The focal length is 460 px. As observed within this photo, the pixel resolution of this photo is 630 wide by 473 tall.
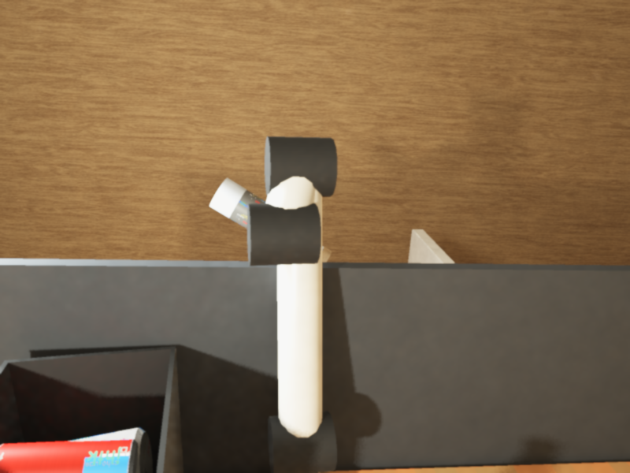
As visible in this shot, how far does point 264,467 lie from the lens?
2.269ft

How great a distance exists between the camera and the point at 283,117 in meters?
2.417

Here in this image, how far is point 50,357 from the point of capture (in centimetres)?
56.7

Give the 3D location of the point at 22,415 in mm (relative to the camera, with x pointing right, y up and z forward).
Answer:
(-371, -226, 580)

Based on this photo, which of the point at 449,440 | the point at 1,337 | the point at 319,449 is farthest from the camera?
the point at 449,440

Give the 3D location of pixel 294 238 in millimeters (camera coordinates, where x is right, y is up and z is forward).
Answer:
(-22, -2, 492)

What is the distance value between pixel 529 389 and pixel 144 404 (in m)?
0.555

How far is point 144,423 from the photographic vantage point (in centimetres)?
62.4

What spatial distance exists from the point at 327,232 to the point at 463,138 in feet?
2.952

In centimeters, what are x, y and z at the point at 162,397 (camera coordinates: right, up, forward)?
(-20.6, -21.7, 61.7)

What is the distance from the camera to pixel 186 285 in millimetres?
583

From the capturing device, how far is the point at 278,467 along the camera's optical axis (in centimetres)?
53.9

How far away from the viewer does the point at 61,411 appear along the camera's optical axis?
590 millimetres

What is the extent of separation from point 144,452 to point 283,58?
2119 millimetres

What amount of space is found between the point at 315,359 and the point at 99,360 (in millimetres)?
275

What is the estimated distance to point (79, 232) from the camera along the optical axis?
2621mm

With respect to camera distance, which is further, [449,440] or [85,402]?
[449,440]

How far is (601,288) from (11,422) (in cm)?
78.8

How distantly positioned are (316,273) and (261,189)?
2049 mm

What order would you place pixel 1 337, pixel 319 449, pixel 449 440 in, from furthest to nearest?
1. pixel 449 440
2. pixel 1 337
3. pixel 319 449

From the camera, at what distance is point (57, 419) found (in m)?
0.593

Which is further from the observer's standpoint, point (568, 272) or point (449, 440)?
point (449, 440)
